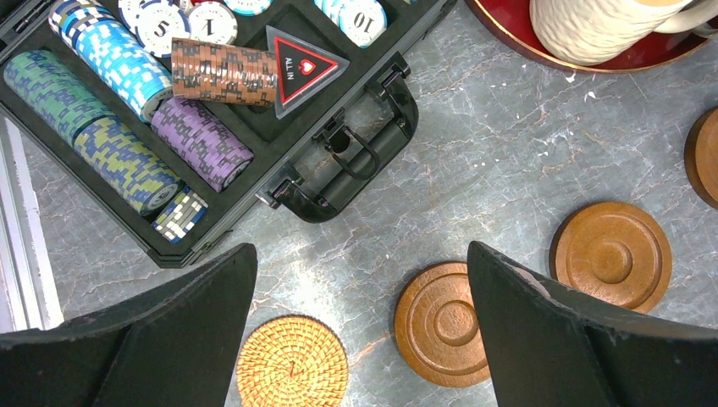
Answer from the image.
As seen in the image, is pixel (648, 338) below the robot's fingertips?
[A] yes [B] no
A
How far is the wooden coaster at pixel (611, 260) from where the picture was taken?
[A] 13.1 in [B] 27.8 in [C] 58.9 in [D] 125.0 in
A
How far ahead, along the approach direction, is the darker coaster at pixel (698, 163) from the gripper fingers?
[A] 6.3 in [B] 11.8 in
A
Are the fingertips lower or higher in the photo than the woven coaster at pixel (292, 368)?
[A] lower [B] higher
B
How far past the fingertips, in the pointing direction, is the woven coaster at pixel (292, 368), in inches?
0.5 in.
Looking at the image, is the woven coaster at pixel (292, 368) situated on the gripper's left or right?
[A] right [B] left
B
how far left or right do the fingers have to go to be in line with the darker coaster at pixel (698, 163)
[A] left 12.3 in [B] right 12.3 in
B
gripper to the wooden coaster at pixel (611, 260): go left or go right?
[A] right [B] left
A
